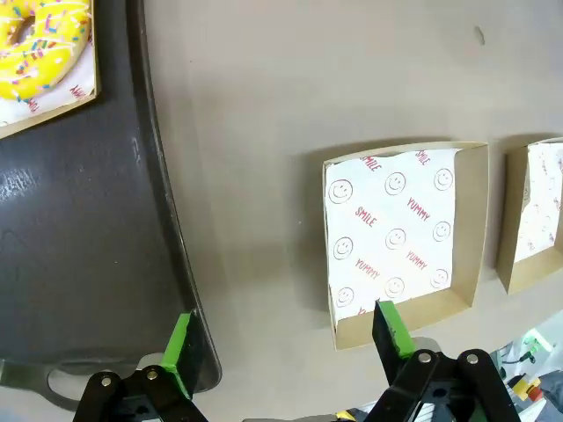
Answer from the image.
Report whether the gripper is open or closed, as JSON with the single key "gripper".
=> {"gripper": "open"}
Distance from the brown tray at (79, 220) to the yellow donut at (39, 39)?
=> 0.126 m
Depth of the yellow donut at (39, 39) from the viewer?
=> 0.122 m
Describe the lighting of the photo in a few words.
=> Evenly lit with soft shadows.
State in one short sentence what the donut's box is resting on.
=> The donut's box is resting on the black tray.
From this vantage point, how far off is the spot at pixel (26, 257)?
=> 0.193 m
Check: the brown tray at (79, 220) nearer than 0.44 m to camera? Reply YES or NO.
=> YES
